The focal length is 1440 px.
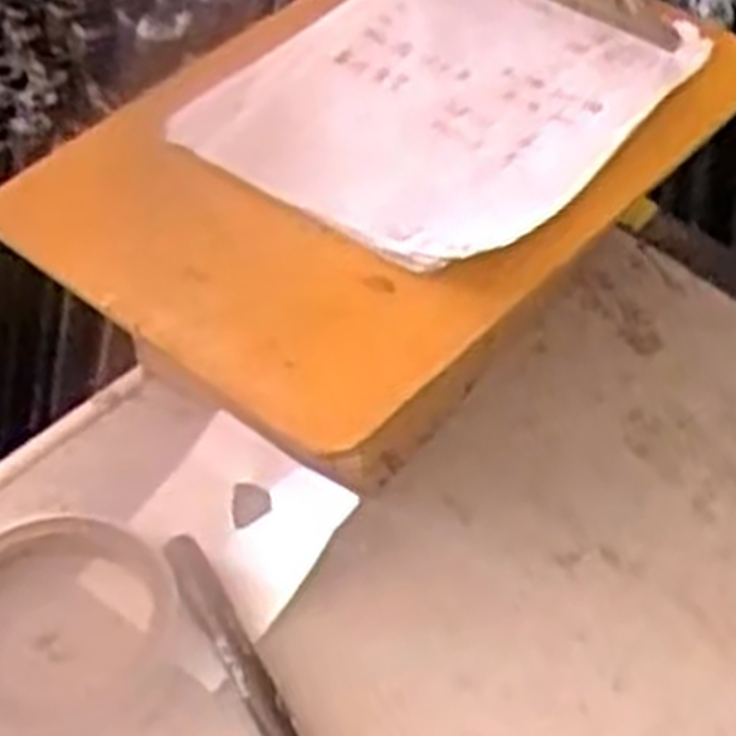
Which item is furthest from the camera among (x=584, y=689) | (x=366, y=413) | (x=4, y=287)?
(x=4, y=287)

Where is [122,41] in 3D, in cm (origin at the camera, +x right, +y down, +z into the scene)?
(-15.7, -20.9, 93.1)

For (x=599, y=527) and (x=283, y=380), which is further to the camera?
(x=599, y=527)

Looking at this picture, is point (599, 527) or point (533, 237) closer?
point (533, 237)

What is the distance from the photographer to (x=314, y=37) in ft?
2.006

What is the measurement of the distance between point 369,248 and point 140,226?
3.40 inches

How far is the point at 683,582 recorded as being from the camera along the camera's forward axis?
0.572 meters

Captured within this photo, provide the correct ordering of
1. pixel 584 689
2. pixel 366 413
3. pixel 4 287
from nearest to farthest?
pixel 366 413 → pixel 584 689 → pixel 4 287

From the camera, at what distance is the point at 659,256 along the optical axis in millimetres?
705

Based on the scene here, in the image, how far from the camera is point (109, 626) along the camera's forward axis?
1.835 ft

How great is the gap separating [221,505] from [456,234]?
153 mm

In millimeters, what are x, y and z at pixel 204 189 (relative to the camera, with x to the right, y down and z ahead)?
(-62, -68, 555)

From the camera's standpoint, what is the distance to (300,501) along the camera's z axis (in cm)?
59.2

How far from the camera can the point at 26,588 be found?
1.870 feet

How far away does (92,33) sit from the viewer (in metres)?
0.926

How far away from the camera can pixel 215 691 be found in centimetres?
53.9

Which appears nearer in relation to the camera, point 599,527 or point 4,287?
point 599,527

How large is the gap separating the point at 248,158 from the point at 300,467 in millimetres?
128

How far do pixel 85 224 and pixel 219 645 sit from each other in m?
0.165

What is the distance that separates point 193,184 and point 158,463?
12.5 cm

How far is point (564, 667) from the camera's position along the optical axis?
54.6 cm

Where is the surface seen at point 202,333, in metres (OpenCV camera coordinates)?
(-0.057, -0.012, 0.506)

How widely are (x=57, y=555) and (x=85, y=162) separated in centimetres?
15.6
